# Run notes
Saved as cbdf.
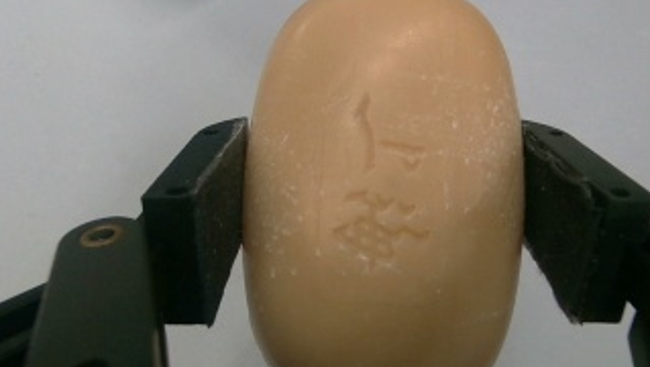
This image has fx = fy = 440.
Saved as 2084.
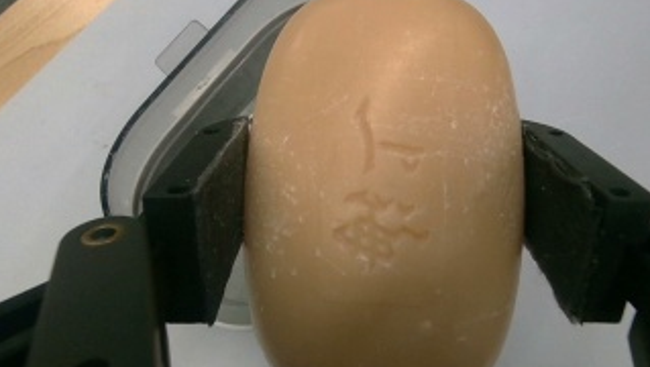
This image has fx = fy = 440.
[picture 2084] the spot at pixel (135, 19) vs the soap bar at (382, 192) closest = The soap bar at (382, 192)
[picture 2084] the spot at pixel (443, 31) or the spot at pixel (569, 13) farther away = The spot at pixel (569, 13)
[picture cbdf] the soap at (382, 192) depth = 8.1 cm
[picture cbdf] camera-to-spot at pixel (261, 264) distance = 8.9 cm
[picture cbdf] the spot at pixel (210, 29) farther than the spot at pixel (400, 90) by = 13.0 cm
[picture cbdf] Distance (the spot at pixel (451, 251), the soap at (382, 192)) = 1.7 cm
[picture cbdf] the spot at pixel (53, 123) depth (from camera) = 20.7 cm
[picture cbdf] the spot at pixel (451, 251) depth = 8.0 cm
